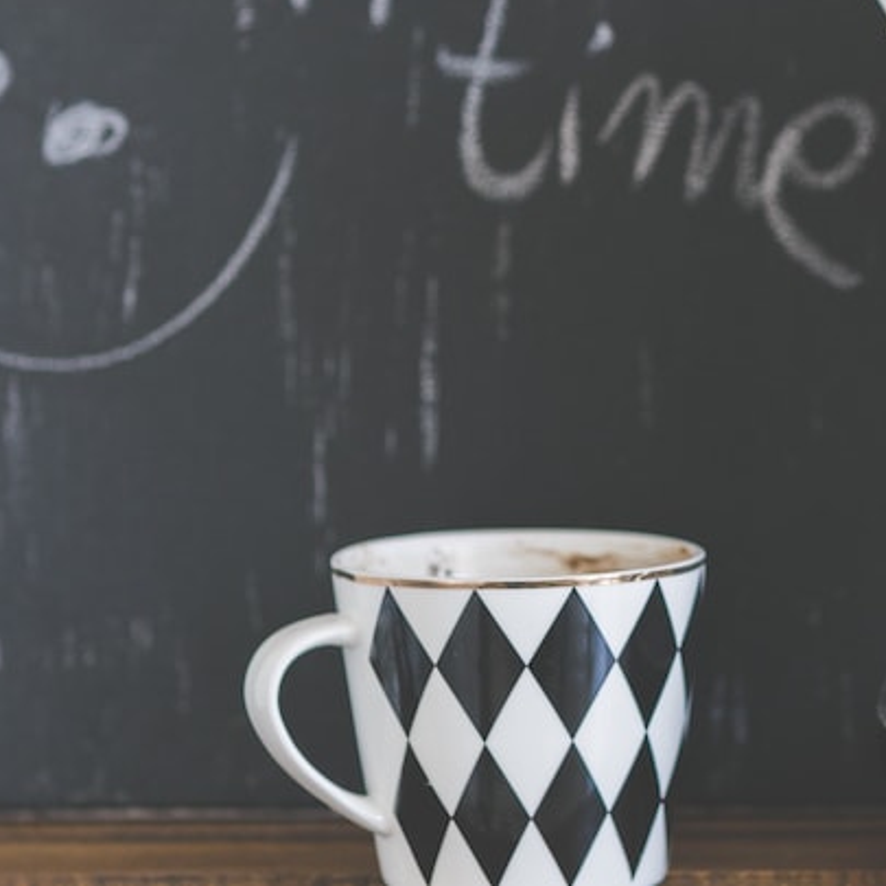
Whats the length of the gold rim on mug Answer: 97 millimeters.
Jaw opening for the mug handle? Answer: 32 millimeters.
Give me the depth of the gold rim on mug. Answer: 836 millimeters.
Camera distance of the mug handle? Answer: 777 millimeters.
